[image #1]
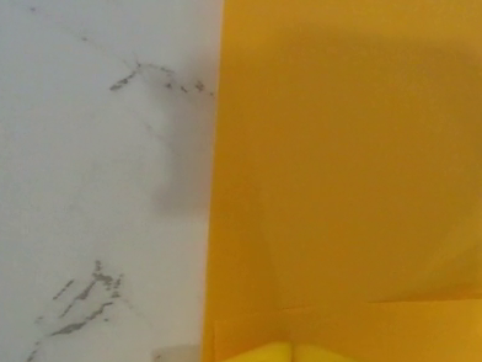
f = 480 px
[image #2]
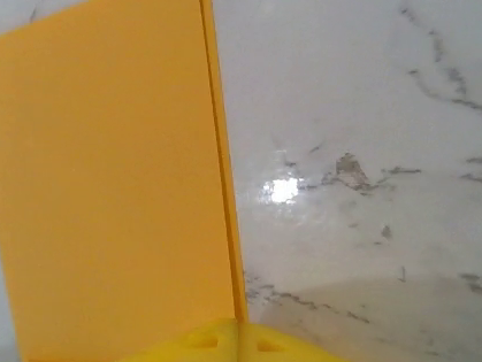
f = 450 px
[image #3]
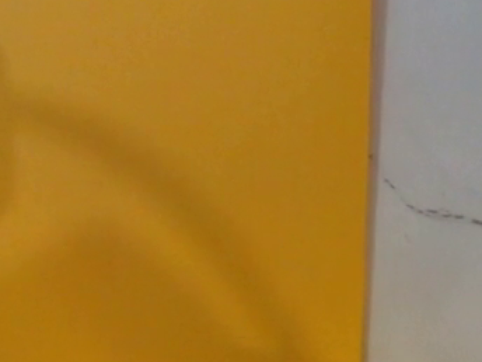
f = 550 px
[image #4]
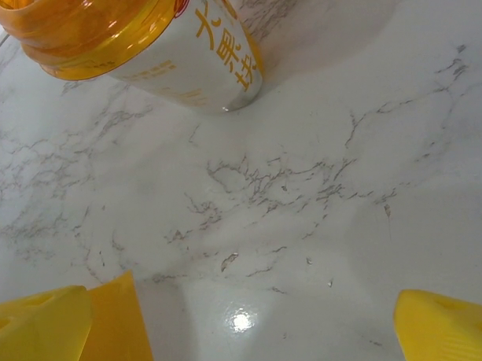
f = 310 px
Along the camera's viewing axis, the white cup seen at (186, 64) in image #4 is 5.5 in out.
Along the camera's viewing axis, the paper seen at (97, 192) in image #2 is 4.8 in out.
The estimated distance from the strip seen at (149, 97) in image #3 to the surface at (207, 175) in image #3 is 0.7 in.
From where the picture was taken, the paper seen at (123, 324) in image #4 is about 8.6 in away.
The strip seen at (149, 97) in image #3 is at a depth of 3.9 in.
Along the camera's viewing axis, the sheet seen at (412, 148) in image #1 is 3.9 in out.
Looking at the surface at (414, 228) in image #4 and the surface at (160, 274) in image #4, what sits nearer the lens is the surface at (414, 228) in image #4.
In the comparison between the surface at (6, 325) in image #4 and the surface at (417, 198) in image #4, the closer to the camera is the surface at (6, 325) in image #4.
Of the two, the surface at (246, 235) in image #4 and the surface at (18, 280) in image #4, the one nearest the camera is the surface at (246, 235) in image #4.
